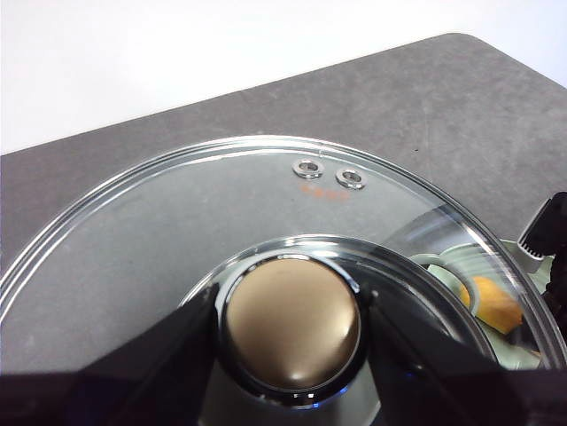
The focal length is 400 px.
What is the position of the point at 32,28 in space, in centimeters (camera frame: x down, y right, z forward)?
(-24.4, -34.0, 53.1)

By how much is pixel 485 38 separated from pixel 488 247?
98.5cm

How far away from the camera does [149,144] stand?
26.22 inches

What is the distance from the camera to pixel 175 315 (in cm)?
10.5

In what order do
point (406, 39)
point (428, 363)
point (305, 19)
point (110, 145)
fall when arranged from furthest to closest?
point (406, 39) > point (305, 19) > point (110, 145) > point (428, 363)

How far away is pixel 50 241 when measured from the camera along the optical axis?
165mm

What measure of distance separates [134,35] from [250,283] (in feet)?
1.99

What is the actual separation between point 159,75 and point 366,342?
65.1 centimetres

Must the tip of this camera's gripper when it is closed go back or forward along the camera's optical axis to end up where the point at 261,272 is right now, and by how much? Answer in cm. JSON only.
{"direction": "back", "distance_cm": 2.0}

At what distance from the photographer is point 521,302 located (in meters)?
0.17

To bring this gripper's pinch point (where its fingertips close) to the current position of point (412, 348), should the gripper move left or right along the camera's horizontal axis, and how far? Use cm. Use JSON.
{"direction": "right", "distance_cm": 2.6}

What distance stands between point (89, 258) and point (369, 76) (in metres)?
0.77

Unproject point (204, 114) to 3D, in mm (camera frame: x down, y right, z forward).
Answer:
(-177, -155, 725)

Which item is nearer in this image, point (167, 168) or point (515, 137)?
point (167, 168)

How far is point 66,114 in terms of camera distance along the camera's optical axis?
0.63 m

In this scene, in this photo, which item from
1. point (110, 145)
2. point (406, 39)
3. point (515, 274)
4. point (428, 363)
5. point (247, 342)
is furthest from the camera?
point (406, 39)

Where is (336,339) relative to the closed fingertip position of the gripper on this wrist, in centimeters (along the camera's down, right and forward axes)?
(0.5, 1.2, -2.9)

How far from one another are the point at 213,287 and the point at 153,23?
1.952 feet

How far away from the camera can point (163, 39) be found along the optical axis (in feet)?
2.05

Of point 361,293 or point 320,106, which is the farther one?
point 320,106

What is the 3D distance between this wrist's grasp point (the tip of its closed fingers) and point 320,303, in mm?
26

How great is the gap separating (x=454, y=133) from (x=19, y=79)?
26.69 inches

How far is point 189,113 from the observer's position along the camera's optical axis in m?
0.73

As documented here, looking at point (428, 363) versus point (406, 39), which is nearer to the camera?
point (428, 363)

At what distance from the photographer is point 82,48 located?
0.58 meters

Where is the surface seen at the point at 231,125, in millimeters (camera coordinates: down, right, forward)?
(-154, -102, 705)

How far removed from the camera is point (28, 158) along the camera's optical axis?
637 millimetres
